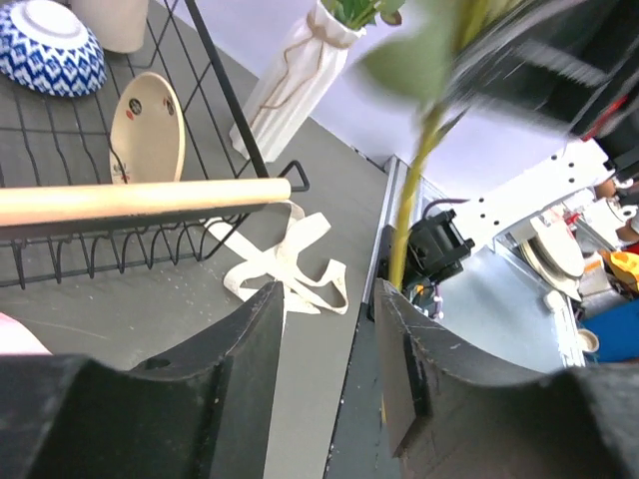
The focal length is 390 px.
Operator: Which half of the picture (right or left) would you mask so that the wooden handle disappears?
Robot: left
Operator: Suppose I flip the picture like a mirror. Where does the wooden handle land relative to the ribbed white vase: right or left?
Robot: right
